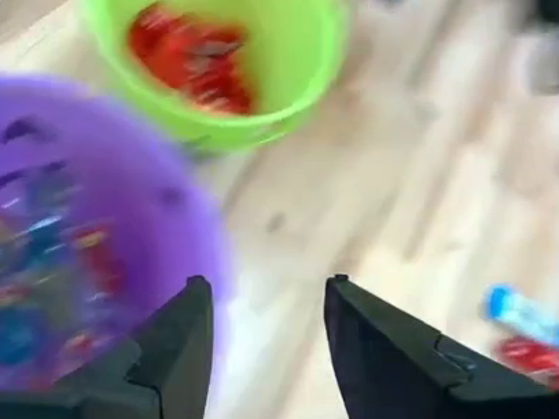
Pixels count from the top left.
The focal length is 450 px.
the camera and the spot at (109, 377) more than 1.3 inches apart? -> yes
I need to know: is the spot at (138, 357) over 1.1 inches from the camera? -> yes
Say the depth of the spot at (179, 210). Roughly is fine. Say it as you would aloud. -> eight inches
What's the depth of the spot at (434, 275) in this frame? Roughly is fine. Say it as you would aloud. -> seventeen inches
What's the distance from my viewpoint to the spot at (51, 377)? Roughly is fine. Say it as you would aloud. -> ten inches
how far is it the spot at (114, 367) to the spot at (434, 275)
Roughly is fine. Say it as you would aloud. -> sixteen inches
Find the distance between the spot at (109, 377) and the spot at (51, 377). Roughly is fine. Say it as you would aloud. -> ten inches
